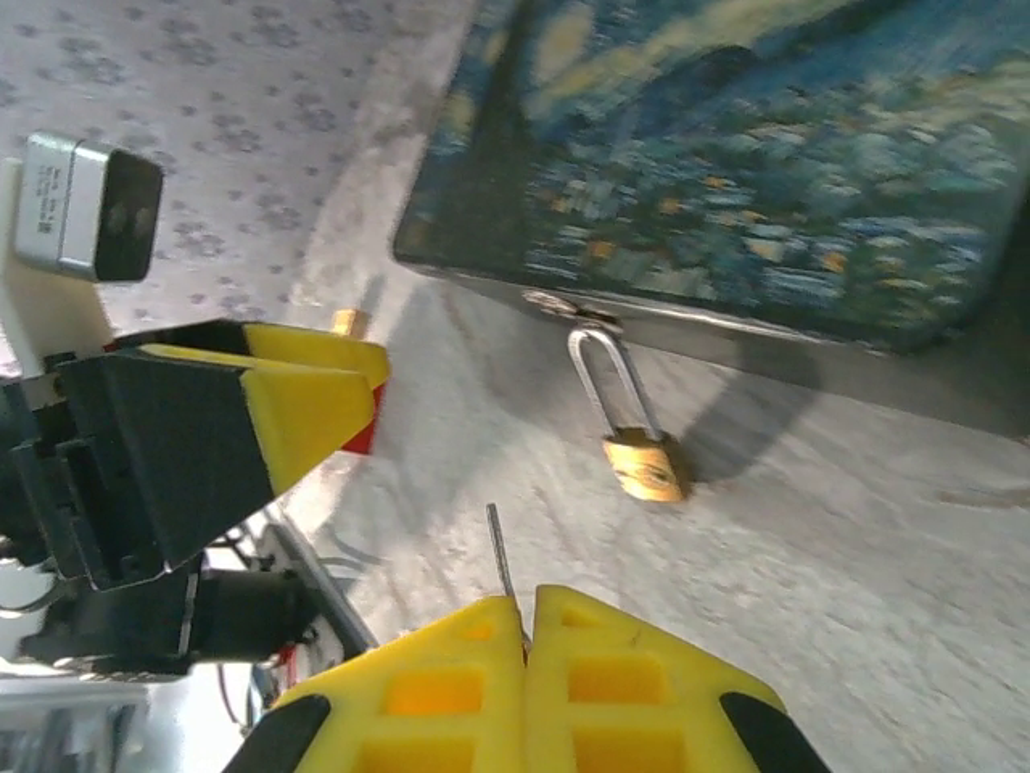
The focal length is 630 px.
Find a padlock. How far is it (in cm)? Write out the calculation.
Location: (646, 454)
Edges: (581, 328), (668, 502)
Size in the image = sqrt((668 - 581)^2 + (502 - 328)^2) = 195 px
Physical size: about 7.3 cm
Distance = focal length * physical size / size in the image = 630 * 7.3 / 195 = 23.6 cm
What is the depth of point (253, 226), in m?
0.674
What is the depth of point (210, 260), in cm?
65.8
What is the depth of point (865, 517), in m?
0.187
